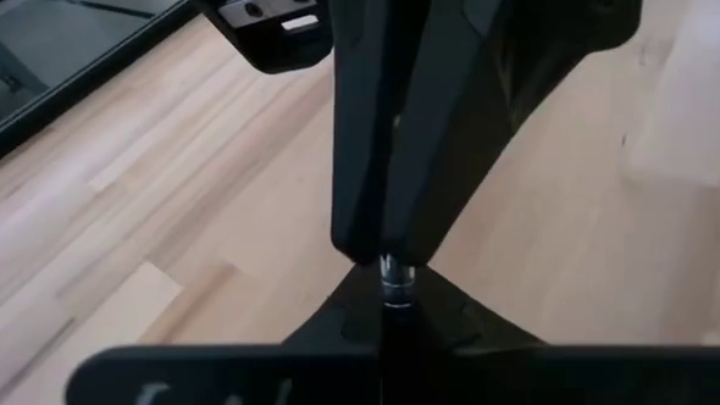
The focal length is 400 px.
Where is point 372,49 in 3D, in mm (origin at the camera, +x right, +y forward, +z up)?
(2, 75, 29)

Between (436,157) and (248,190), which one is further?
(248,190)

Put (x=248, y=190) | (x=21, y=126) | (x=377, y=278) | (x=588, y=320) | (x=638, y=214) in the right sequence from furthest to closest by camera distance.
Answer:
(x=21, y=126) > (x=248, y=190) > (x=638, y=214) > (x=588, y=320) > (x=377, y=278)

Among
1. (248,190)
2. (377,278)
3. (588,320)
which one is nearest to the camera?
(377,278)

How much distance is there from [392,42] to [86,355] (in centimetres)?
24.5

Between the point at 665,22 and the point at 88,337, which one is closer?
the point at 88,337

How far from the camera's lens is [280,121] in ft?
1.033

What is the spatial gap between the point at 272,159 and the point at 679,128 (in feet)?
0.839

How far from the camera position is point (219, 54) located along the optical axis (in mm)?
410

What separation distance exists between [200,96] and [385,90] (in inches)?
13.30

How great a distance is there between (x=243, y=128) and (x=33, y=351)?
200mm

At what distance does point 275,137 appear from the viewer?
303 mm

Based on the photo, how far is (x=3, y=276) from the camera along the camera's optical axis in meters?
0.271

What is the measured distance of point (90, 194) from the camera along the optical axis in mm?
308

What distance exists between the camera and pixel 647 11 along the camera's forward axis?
304 mm

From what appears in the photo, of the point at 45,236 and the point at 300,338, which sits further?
the point at 45,236

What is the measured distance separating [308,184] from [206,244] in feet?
0.247

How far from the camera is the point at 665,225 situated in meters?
0.196

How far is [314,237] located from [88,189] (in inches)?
8.24

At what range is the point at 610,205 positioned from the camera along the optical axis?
0.209 meters

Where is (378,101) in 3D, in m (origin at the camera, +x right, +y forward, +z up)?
(0.003, 0.073, 0.019)

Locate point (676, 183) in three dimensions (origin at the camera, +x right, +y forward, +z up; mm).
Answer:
(167, 209, 10)

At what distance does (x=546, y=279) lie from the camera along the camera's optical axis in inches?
7.54
